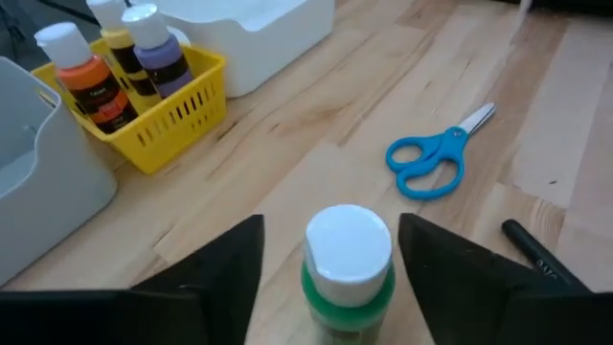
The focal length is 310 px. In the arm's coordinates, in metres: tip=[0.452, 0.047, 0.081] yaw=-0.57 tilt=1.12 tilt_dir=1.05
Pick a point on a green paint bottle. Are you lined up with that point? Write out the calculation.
Green paint bottle: pixel (347, 264)
Going straight down, the gripper lands at: (337, 229)
Gap right in the picture ≈ 0.002 m
Gap up in the picture ≈ -0.021 m
Picture right, in the arm's axes = (cos(yaw), sin(yaw)) = (cos(-0.57), sin(-0.57)) = (0.842, -0.540)
Picture up, in the arm's axes = (-sin(yaw), cos(yaw)) = (0.540, 0.842)
Move = gap right × picture right + gap up × picture up = 0.002 × (0.842, -0.540) + (-0.021) × (0.540, 0.842) = (-0.010, -0.019) m
Target = tip + move = (0.452, 0.047) + (-0.010, -0.019) = (0.442, 0.028) m
Length of the move = √((-0.010)² + (-0.019)²) = 0.021 m
Lined up (within 0.02 m)? 0.021 ≥ 0.02, so no
